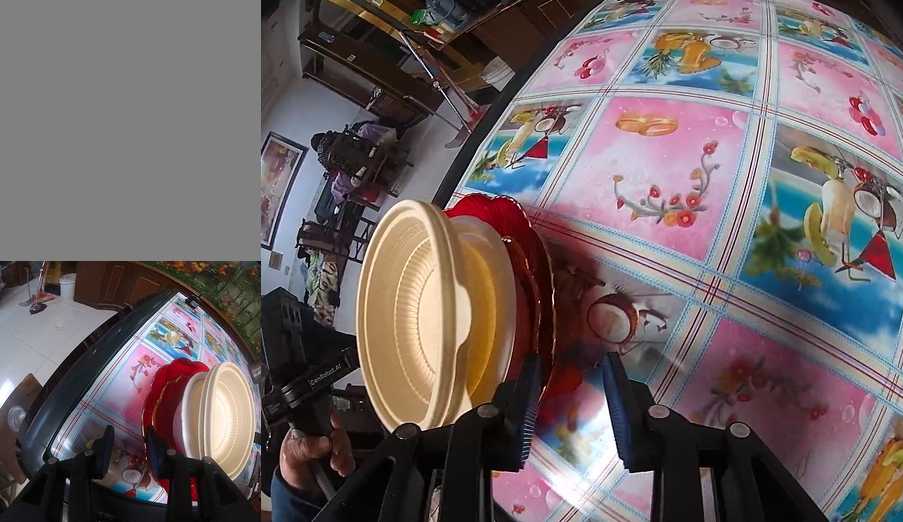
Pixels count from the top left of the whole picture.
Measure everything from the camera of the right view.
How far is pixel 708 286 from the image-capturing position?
143 mm

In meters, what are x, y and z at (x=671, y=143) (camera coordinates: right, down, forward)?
(0.067, -0.088, 0.182)

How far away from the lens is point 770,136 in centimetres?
14.6

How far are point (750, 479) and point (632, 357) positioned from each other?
0.110 metres

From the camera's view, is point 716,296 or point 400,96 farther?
point 400,96

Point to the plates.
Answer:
(528, 265)

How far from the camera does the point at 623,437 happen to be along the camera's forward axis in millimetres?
70

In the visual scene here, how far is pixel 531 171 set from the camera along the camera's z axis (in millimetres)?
243

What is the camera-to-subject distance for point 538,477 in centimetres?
14.4

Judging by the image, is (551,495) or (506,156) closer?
(551,495)

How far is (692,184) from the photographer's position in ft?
0.543

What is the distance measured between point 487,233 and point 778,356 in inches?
6.90

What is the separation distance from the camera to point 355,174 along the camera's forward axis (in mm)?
2004

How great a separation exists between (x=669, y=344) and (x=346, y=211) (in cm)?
397.4

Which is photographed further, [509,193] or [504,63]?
[504,63]

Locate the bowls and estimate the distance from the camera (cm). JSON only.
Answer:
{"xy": [418, 318], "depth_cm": 19.0}

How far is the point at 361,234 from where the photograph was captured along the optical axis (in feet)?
8.939

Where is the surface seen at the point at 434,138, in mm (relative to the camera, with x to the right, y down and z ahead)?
(-1551, -1365, 2423)

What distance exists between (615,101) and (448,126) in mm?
2799
